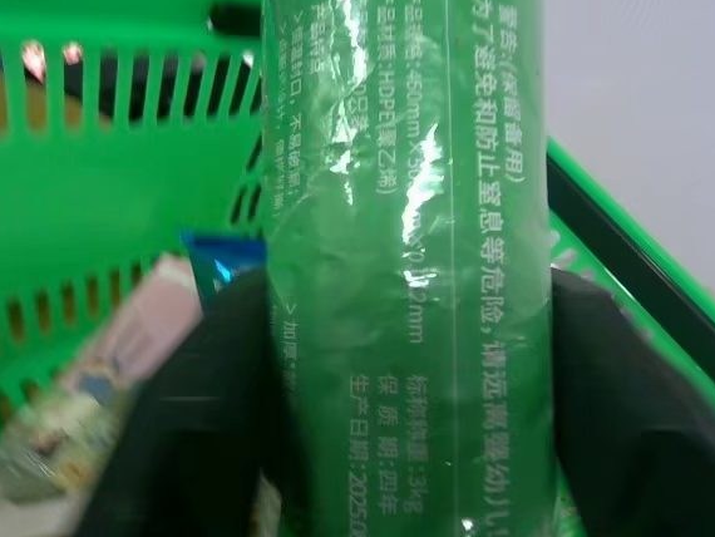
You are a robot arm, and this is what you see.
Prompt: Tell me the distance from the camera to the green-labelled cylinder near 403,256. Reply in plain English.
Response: I'd say 0.066 m.

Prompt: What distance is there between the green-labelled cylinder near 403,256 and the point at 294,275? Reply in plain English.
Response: I'd say 0.017 m.

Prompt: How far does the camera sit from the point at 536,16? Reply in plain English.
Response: It's roughly 0.078 m from the lens.

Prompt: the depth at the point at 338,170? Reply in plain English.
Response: 0.069 m, roughly.

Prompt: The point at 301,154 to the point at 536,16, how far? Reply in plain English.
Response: Close to 0.045 m.

